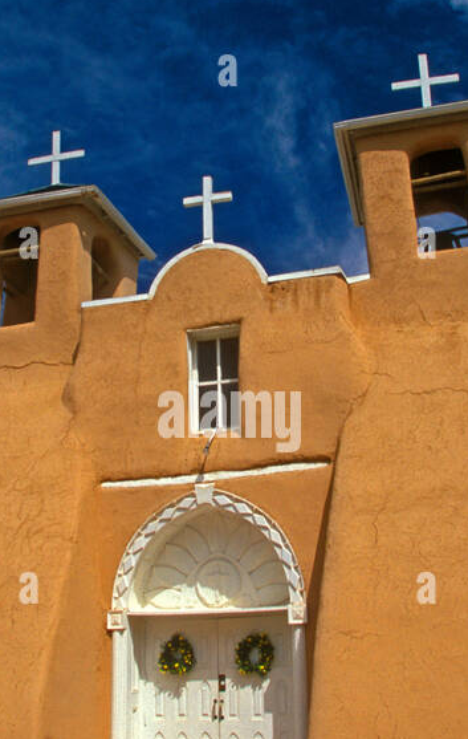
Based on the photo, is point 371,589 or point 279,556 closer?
point 371,589

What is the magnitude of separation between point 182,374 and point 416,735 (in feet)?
18.1

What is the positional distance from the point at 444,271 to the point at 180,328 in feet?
11.5

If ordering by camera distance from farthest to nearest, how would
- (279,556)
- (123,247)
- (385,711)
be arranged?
(123,247) → (279,556) → (385,711)

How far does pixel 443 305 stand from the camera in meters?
11.0

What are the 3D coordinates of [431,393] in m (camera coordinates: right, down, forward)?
(2.32, 0.31, 10.00)

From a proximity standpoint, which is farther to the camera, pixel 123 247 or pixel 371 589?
pixel 123 247

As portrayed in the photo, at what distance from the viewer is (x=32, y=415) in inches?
461

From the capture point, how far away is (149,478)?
36.3 ft

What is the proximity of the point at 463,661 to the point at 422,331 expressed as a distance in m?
4.31

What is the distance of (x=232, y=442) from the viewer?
10.9 metres

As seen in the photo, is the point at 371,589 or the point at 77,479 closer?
the point at 371,589

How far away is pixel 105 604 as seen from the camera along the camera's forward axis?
10.7 meters

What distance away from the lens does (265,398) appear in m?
10.9

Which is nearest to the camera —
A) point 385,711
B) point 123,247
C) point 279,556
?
point 385,711

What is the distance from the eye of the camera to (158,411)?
11.3 meters

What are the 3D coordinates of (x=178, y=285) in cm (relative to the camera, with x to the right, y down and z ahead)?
(-77, -110, 1190)

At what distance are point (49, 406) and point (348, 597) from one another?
519 centimetres

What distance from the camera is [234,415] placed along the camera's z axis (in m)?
11.4

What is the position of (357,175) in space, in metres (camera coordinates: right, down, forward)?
(1.79, -2.75, 12.80)

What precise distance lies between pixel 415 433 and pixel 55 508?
455 centimetres

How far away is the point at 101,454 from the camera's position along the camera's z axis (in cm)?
1128

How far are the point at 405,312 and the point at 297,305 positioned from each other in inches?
54.2
